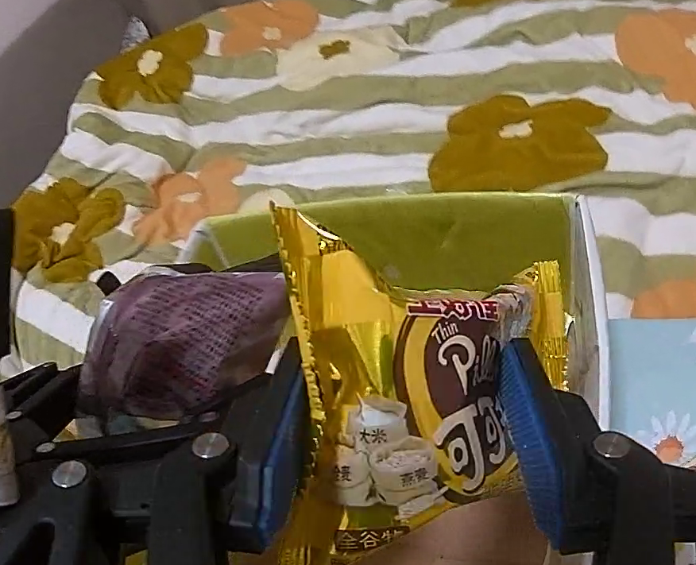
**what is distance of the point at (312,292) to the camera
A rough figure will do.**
~11 cm

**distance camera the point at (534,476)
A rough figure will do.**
~8 cm

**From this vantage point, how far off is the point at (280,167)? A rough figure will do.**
~85 cm

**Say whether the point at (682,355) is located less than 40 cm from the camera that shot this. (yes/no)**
yes

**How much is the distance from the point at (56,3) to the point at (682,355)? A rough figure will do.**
~154 cm

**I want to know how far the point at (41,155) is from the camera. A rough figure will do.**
~103 cm

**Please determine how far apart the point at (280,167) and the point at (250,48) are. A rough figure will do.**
~37 cm

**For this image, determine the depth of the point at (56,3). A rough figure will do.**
~103 cm

